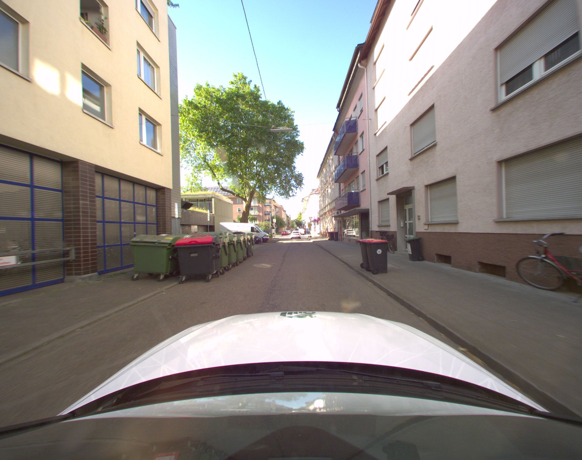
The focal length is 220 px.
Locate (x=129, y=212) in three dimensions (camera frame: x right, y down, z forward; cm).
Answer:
(-697, -67, 917)

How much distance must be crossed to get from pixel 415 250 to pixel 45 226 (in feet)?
39.5

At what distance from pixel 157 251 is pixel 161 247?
6.9 inches

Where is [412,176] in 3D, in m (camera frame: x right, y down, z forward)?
(4.95, -2.17, 9.16)

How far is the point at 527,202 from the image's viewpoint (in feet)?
15.9

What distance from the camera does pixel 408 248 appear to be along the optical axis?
8.72 m

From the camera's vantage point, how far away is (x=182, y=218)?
24.5m

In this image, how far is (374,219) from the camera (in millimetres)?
13719

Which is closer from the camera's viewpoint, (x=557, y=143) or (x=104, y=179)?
(x=557, y=143)

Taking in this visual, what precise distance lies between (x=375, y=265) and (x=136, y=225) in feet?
32.9

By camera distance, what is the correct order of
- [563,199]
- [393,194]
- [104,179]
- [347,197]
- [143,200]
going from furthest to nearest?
[347,197] > [143,200] > [393,194] > [104,179] > [563,199]

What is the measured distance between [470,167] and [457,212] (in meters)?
1.31

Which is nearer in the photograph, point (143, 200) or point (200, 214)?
point (143, 200)

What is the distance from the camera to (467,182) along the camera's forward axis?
20.6ft

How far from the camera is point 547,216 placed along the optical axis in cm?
442

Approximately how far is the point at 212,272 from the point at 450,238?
7.76m

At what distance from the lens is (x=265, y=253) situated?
15020mm

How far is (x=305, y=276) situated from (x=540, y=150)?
20.9 ft

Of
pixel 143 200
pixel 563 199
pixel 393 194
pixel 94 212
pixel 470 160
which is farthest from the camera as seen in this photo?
pixel 143 200

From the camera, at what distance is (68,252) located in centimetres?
669

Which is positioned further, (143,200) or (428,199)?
(143,200)

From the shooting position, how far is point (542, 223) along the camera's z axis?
442 centimetres

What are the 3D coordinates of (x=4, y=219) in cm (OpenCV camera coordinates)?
(-706, -23, 528)
